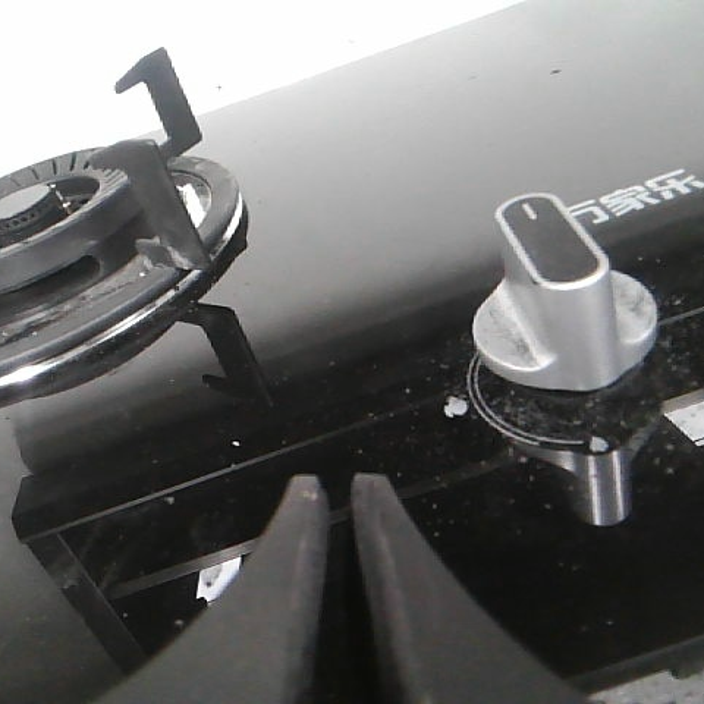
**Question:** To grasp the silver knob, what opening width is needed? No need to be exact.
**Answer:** 0.04 m

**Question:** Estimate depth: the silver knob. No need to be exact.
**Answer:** 0.16 m

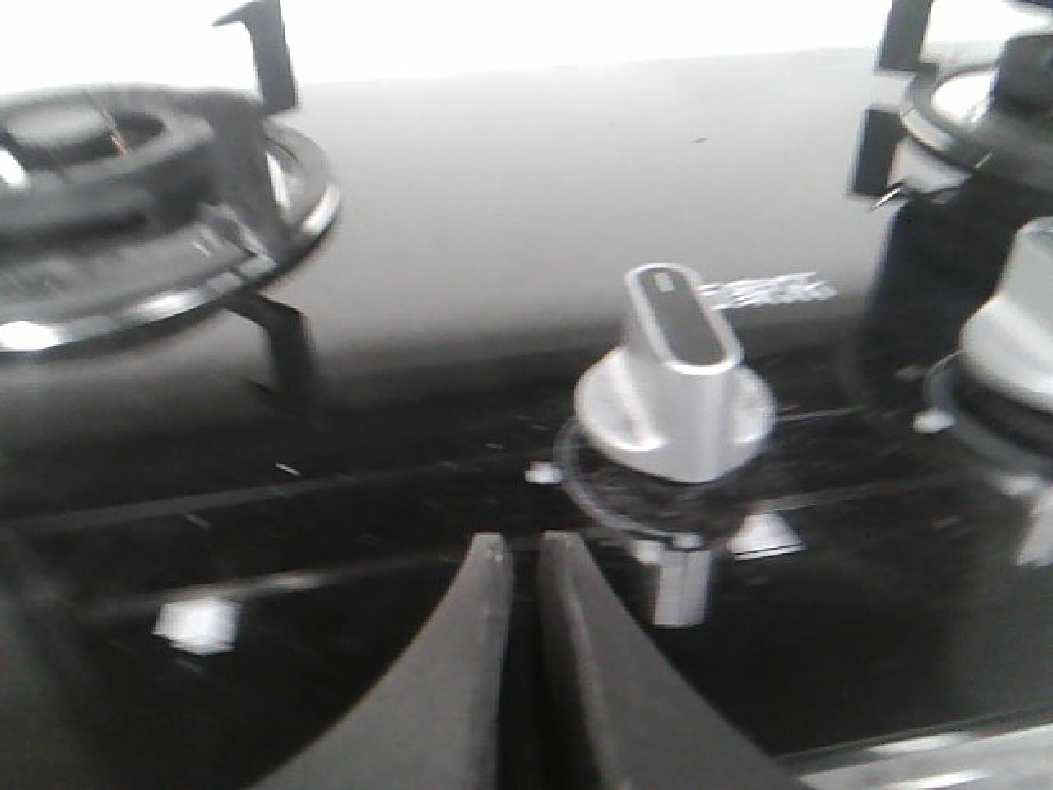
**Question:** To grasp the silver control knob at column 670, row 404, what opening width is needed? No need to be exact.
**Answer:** 0.04 m

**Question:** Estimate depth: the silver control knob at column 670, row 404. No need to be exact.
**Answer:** 0.17 m

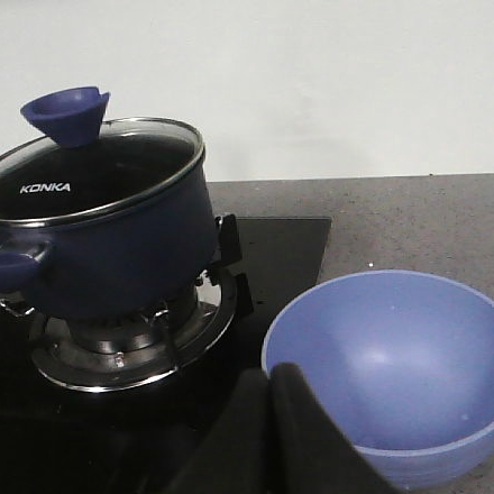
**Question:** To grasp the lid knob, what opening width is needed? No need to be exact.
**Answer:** 0.05 m

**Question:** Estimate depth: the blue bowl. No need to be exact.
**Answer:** 0.37 m

